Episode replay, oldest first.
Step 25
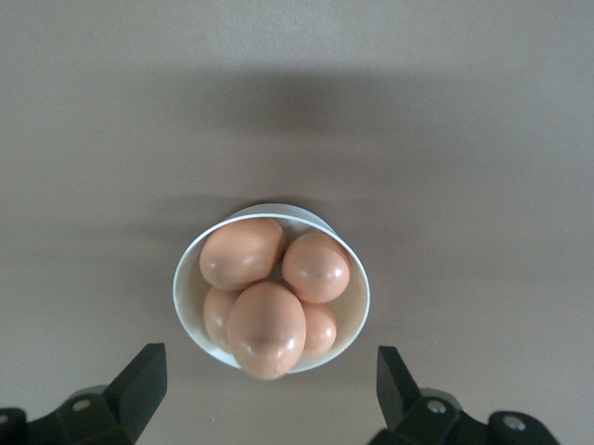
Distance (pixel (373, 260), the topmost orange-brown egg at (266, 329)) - 10.0 centimetres.
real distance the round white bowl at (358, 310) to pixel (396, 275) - 5.0 centimetres.
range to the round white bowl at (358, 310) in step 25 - 22.7 centimetres.
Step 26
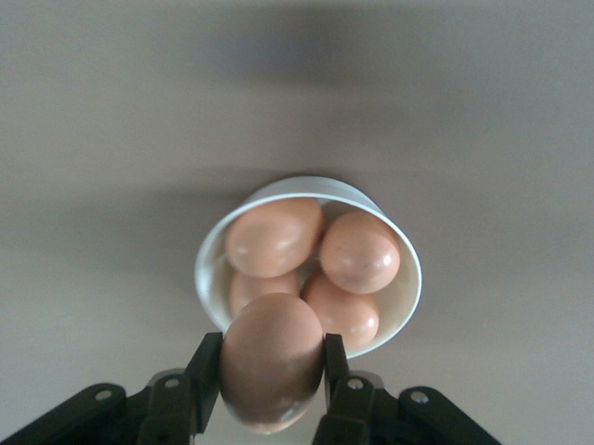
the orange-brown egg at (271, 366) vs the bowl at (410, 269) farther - The bowl.
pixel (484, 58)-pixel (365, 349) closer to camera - Pixel (484, 58).
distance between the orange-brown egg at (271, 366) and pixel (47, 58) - 18.4 centimetres.
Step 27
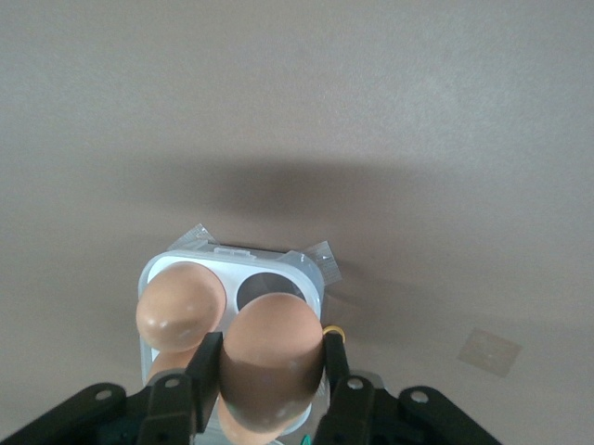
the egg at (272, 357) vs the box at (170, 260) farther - The box.
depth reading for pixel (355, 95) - 19.1 centimetres.
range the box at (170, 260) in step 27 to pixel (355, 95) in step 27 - 13.4 centimetres.
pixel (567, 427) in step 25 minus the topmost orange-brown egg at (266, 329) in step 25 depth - 13.5 centimetres.
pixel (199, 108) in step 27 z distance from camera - 20.7 centimetres.
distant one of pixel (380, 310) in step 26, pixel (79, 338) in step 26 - Pixel (79, 338) in step 26.
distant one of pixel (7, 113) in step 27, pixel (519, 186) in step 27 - Pixel (7, 113) in step 27.
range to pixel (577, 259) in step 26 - 22.4 centimetres.
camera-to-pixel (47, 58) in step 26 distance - 17.8 centimetres.
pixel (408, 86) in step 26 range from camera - 17.6 centimetres.
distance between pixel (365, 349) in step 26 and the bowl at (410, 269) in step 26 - 5.8 centimetres.
